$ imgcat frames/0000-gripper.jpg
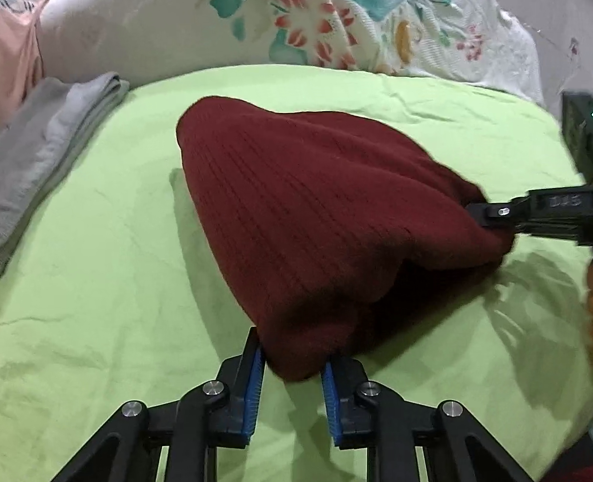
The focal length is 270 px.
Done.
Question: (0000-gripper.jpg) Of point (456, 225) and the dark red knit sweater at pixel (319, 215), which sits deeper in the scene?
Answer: Point (456, 225)

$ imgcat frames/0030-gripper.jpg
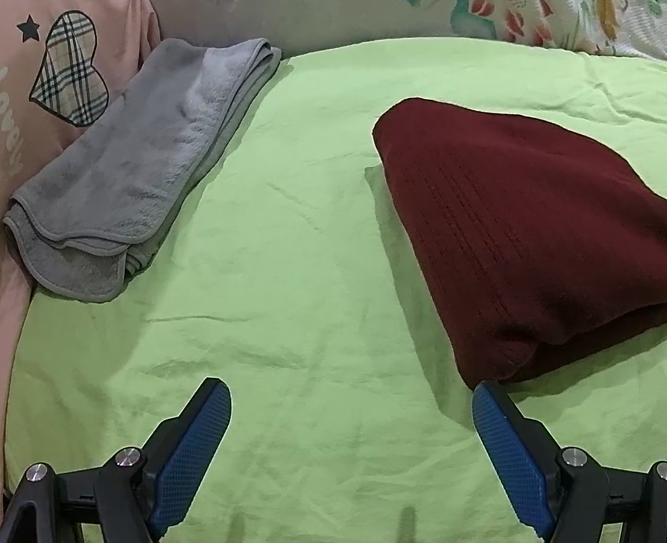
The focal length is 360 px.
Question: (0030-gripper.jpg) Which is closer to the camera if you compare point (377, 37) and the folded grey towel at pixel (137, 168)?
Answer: The folded grey towel at pixel (137, 168)

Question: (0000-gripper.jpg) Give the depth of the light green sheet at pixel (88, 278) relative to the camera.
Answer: Approximately 17.5 centimetres

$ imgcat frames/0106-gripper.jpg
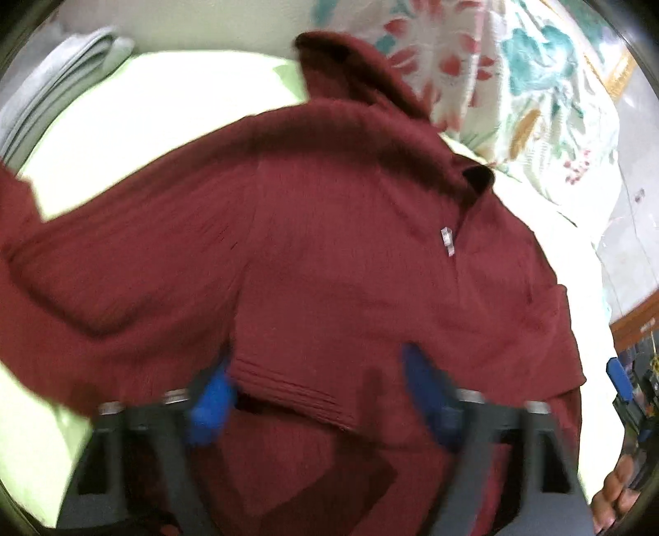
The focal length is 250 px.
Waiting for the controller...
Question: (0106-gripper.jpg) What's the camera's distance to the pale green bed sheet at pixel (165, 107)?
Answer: Approximately 15.4 centimetres

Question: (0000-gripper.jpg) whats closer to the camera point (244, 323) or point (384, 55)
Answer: Point (244, 323)

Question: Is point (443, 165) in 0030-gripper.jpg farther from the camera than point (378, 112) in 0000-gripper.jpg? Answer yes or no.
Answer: No

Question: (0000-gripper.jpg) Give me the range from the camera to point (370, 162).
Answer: Approximately 15.7 centimetres

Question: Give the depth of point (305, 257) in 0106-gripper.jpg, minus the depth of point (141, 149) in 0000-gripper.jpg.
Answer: -17.3 centimetres

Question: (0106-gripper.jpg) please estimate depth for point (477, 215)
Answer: Approximately 22.4 centimetres

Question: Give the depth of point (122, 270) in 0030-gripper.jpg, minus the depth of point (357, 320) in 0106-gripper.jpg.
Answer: 18.0 centimetres

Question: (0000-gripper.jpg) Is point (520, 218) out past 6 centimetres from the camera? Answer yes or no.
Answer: Yes

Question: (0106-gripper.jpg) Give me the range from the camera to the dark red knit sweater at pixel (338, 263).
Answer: Approximately 15.1 centimetres

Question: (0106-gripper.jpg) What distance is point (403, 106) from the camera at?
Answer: Approximately 23.1 centimetres

